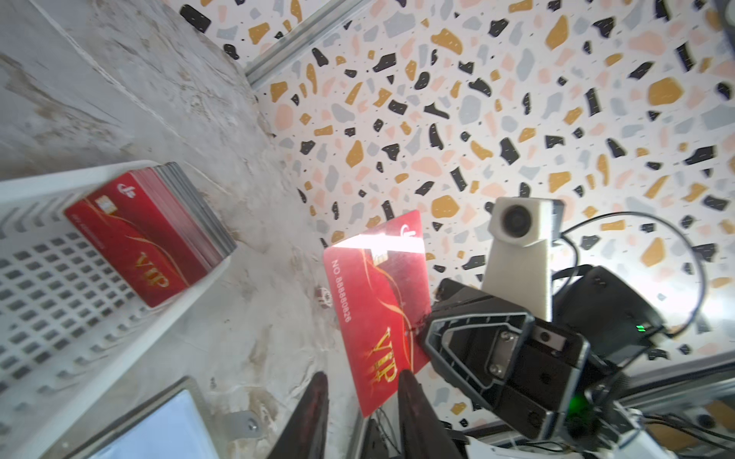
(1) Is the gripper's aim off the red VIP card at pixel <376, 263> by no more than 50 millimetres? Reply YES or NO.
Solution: YES
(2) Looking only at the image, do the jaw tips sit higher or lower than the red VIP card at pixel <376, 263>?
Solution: lower
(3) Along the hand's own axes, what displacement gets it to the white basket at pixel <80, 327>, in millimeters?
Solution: left: 181 millimetres, down: 34 millimetres and forward: 61 millimetres
